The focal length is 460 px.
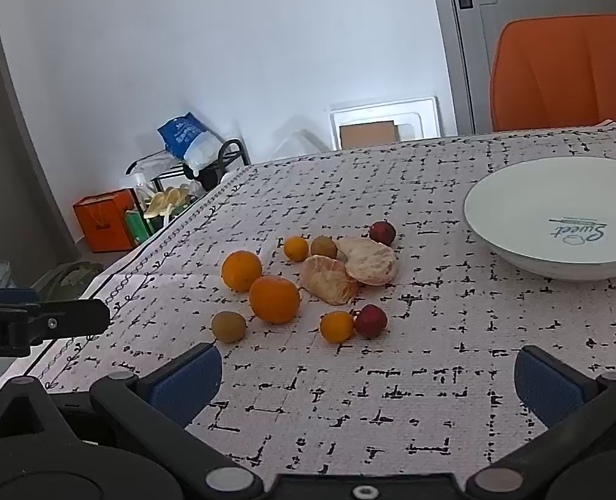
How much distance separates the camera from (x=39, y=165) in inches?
101.51

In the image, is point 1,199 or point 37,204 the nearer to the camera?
point 1,199

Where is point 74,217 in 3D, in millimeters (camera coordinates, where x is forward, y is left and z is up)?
(2748, 1551, 202)

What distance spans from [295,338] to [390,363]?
0.275 ft

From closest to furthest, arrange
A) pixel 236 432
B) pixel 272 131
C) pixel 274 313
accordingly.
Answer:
pixel 236 432, pixel 274 313, pixel 272 131

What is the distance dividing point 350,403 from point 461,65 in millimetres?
1721

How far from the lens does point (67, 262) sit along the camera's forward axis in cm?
274.0

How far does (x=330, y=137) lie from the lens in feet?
6.67

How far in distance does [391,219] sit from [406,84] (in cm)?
150.8

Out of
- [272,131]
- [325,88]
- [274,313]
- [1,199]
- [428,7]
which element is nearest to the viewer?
[274,313]

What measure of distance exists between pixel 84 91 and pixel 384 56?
1707 millimetres

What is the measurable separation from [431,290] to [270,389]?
0.15 meters

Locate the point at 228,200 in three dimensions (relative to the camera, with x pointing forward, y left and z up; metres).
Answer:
(0.666, 0.117, 0.071)

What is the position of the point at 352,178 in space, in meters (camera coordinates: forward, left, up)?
(0.615, -0.059, 0.097)

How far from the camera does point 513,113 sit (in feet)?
2.50

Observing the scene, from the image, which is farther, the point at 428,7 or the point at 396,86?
the point at 396,86

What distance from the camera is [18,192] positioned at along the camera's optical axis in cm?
242.2

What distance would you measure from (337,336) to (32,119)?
118.23 inches

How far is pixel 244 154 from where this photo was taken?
2.20 metres

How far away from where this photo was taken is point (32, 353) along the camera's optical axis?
43.0 cm

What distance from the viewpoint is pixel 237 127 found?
84.96 inches

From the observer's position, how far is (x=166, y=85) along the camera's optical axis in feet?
7.06

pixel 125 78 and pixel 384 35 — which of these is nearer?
pixel 384 35
